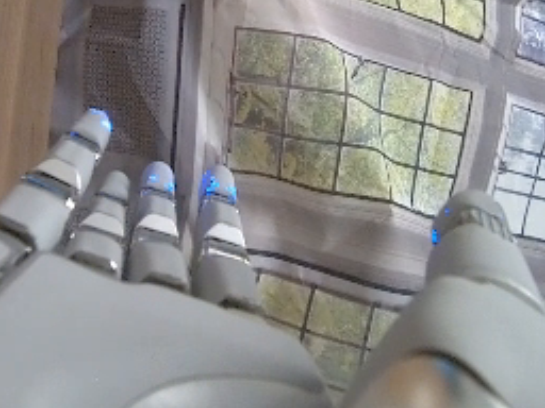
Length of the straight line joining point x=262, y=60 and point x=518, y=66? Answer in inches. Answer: Roughly 15.0 inches.
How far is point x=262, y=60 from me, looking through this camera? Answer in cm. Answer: Roughly 55.0 centimeters.
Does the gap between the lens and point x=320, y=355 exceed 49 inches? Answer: No.
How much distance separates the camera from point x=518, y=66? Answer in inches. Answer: Roughly 27.5 inches.
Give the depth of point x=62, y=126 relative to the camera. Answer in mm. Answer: Roughly 561 millimeters.
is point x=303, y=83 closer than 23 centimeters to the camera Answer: No.
